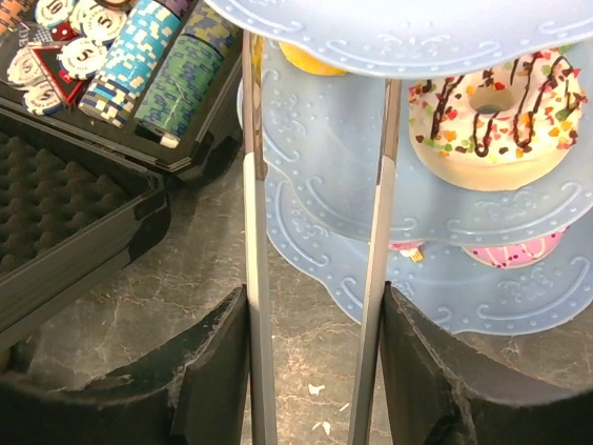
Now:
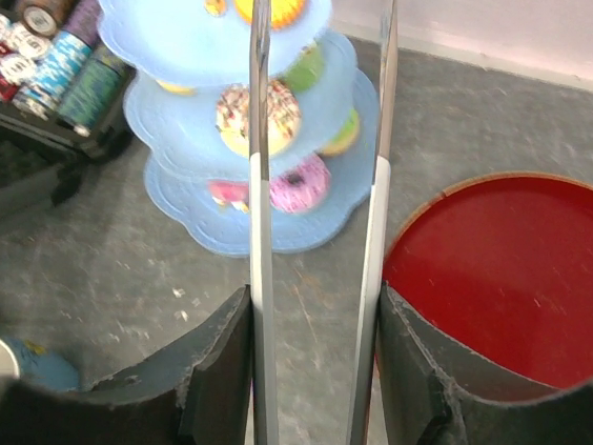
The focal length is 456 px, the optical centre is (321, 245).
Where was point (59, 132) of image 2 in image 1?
[138, 145]
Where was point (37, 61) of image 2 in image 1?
[109, 45]
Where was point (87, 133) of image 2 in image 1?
[177, 144]
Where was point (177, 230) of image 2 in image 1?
[309, 288]
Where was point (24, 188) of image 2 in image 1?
[87, 242]
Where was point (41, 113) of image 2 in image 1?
[114, 118]
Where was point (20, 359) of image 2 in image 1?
out of view
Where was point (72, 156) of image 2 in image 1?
[155, 180]
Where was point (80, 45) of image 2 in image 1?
[165, 16]
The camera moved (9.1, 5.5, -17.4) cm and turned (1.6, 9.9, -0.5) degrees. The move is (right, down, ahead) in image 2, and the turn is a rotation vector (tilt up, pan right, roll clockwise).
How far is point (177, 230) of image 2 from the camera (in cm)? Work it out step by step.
In image 1: (309, 288)
Lens distortion: small
Without the rotation = (309, 288) rotated by (-1.6, -9.9, 0.5) degrees = (228, 301)
Parallax in y = 301 - 230 = 71 px
Pixels from centre = 301 - 245 = 56 px
Depth = (focal length * move down - pixels from centre * move ahead) / parallax = (456 * 5.5 - 56 * (-17.4)) / 71 = (2508 - (-974.4)) / 71 = 3482.4 / 71 = 49.0 cm
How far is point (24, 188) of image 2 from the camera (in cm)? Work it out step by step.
In image 1: (87, 242)
Lens distortion: small
Without the rotation = (87, 242) rotated by (-1.6, -9.9, 0.5) degrees = (-23, 253)
Parallax in y = 253 - 188 = 65 px
Pixels from centre = 253 - 245 = 8 px
Depth = (focal length * move down - pixels from centre * move ahead) / parallax = (456 * 5.5 - 8 * (-17.4)) / 65 = (2508 - (-139.2)) / 65 = 2647.2 / 65 = 40.7 cm
